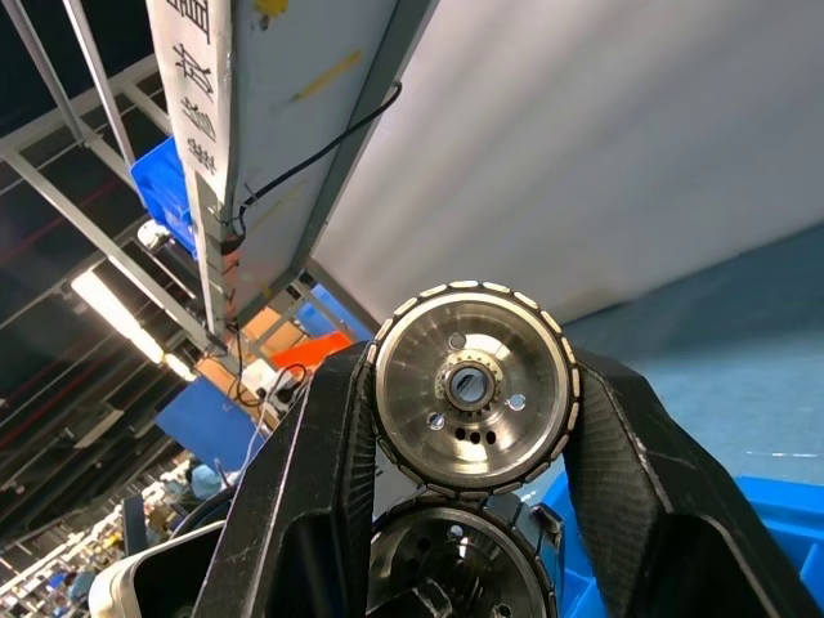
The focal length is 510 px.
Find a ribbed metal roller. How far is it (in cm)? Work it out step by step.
Location: (477, 374)
Edges: (466, 282), (486, 495)
Apparent size = √((486 - 466)² + (495 - 282)²) = 214 px
True size ≈ 3.7 cm
Depth = focal length × true size / apparent size = 510 × 3.7 / 214 = 8.8 cm
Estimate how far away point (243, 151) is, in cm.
35.8
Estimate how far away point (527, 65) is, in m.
0.540
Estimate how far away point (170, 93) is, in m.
0.320
